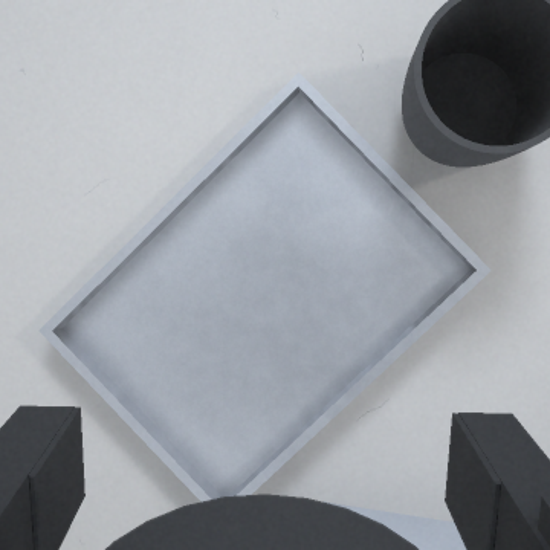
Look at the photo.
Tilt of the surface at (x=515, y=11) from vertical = 1°
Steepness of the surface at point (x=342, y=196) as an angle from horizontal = 0°
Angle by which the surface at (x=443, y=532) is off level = 90°
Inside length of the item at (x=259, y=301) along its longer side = 14.2 cm
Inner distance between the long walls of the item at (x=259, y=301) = 10.2 cm
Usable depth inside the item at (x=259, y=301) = 1.1 cm
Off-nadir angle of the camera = 5°
